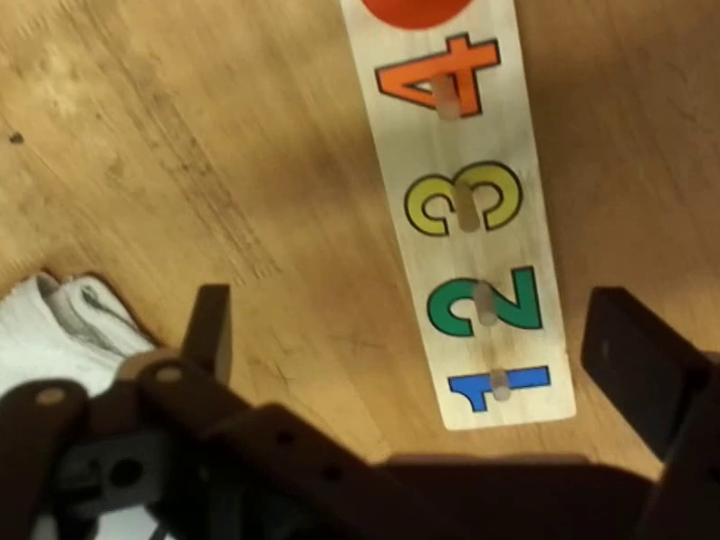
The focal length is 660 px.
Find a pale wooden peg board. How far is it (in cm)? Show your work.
Position in the image: (427, 140)
Endpoints: (381, 166), (534, 141)
Span in pixels = sqrt((534 - 381)^2 + (166 - 141)^2) = 155 px
True span ≈ 5.5 cm
Distance from the camera = focal length * true span / span in pixels = 660 * 5.5 / 155 = 23.4 cm
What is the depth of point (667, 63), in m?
0.222
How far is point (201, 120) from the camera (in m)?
0.258
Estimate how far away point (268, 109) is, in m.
0.251
